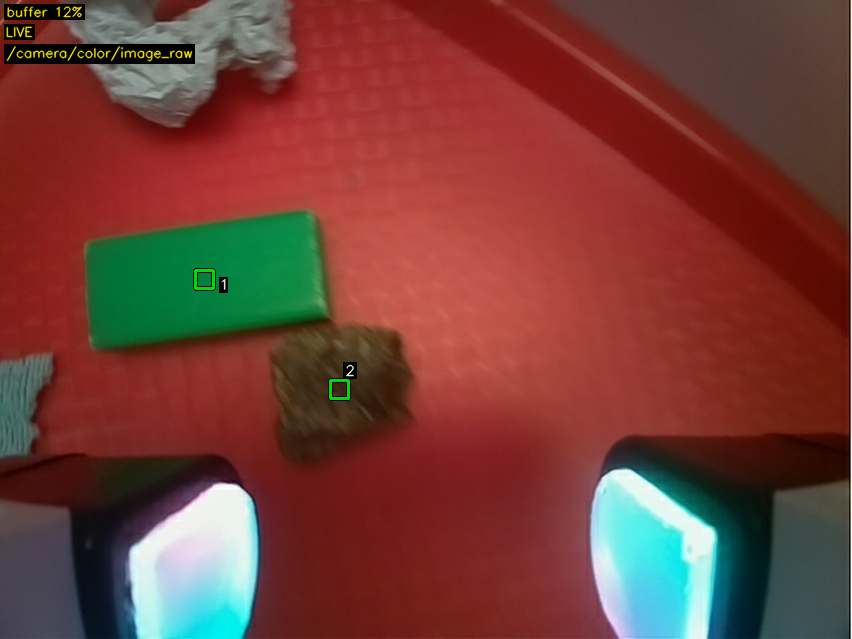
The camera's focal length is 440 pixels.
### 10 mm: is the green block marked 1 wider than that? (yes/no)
yes

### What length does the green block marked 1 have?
roughly 63 mm

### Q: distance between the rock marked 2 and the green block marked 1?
roughly 48 mm

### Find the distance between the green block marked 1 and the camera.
roughly 114 mm

